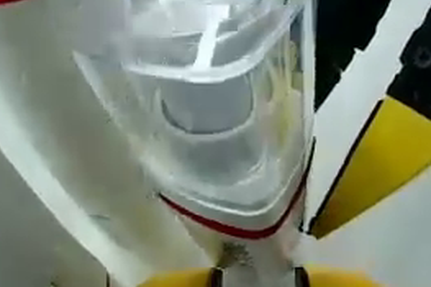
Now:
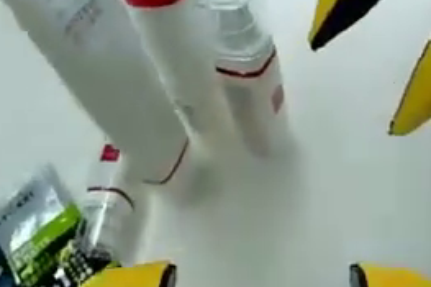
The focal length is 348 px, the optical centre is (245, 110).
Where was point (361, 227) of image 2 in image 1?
out of view
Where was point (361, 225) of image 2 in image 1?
out of view
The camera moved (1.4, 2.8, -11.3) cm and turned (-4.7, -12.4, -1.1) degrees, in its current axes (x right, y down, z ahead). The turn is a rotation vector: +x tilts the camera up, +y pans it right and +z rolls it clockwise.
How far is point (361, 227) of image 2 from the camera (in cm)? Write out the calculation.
Same point in image 1: out of view, so can't triangulate
Depth ≈ 19.3 cm
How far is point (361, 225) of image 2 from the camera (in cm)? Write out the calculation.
Same point in image 1: out of view, so can't triangulate
Depth ≈ 19.3 cm
